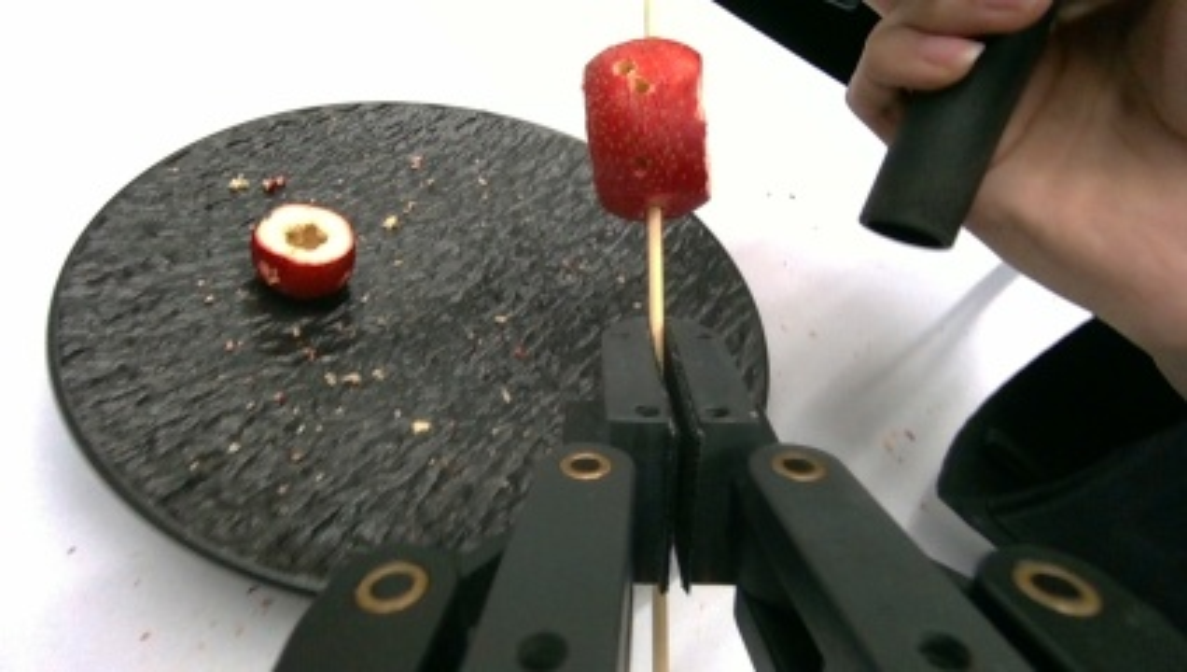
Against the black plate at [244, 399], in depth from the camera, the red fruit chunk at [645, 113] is closer.
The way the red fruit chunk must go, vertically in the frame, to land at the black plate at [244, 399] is down.
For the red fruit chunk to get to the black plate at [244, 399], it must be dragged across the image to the left.
